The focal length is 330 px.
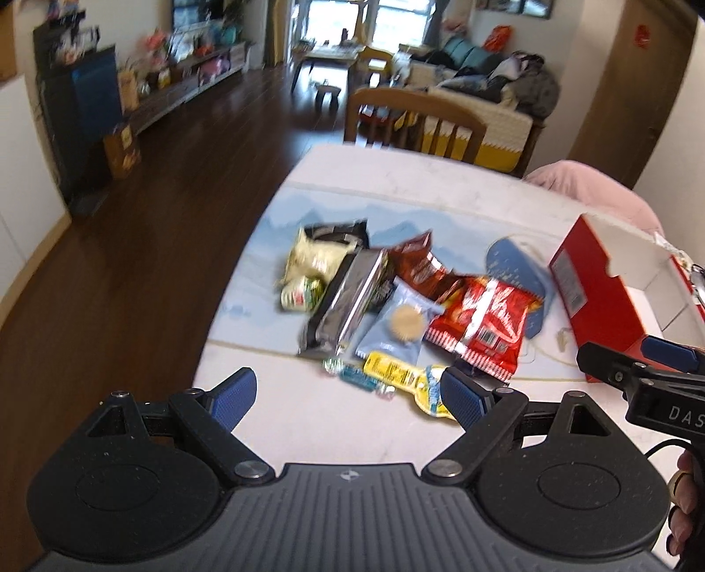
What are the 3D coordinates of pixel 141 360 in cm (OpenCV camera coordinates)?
(-77.3, 25.1, 103.2)

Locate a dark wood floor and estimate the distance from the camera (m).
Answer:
(132, 264), 1.295 m

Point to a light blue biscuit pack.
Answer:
[397, 324]

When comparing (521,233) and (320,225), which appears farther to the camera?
(521,233)

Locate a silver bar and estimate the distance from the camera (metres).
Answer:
(348, 304), 0.301 metres

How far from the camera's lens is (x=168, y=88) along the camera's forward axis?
2.04 m

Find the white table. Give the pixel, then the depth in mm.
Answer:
[397, 185], 531 mm

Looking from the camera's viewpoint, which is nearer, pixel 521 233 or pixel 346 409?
pixel 346 409

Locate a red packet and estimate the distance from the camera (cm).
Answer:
[480,324], 30.9 cm

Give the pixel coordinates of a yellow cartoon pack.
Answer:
(410,379)

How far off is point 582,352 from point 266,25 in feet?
16.46

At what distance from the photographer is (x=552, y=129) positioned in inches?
68.72

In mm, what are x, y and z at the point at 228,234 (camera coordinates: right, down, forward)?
(-584, -282, 1509)

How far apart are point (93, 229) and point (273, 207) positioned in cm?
162.9

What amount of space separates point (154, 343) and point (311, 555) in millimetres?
1288

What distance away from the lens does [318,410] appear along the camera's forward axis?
27.7 centimetres

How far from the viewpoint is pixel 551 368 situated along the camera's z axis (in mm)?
332

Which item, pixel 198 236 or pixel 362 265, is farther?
pixel 198 236

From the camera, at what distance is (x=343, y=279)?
0.32 metres

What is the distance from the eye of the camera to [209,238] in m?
1.47

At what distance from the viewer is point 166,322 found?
45.54 inches

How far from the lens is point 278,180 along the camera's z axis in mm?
1862

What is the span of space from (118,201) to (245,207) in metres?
0.83
